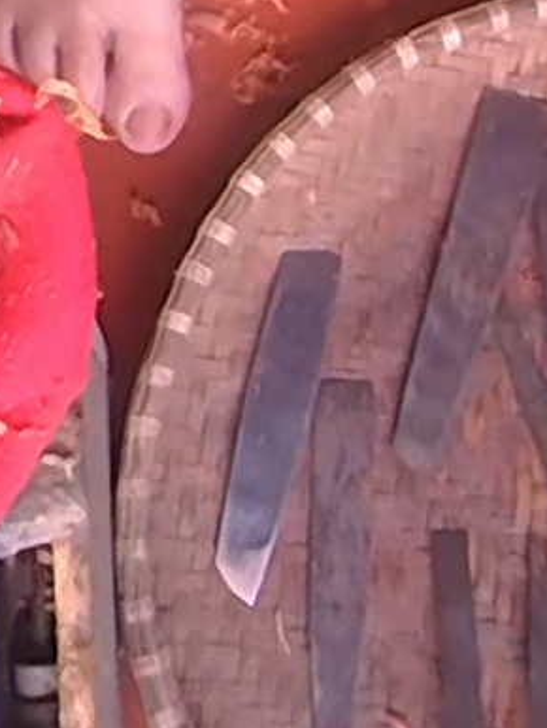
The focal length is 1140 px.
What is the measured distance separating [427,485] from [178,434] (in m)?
0.082

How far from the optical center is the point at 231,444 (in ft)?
1.232

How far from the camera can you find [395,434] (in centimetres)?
38.6

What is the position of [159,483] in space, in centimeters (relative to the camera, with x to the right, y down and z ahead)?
(-3.6, 3.7, 36.5)

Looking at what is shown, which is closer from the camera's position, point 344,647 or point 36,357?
point 36,357

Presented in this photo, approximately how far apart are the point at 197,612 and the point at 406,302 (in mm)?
121

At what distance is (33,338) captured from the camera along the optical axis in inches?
9.16

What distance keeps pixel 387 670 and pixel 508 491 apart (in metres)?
0.068

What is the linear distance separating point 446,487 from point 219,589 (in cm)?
8.0

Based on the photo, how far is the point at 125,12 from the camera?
1.201 ft

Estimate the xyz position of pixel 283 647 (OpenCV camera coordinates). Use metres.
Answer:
(0.003, 0.088, 0.374)

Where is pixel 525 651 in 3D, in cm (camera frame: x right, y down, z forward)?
(7.7, 8.7, 37.2)

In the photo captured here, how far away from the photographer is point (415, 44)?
0.373 m

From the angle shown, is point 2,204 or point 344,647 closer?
point 2,204

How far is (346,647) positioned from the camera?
14.67 inches

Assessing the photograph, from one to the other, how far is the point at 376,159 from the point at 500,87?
0.051m

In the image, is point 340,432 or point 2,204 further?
point 340,432

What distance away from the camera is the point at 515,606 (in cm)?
37.4

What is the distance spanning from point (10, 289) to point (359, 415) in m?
0.173

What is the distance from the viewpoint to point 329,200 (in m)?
0.388

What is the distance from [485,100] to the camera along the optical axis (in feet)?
1.298
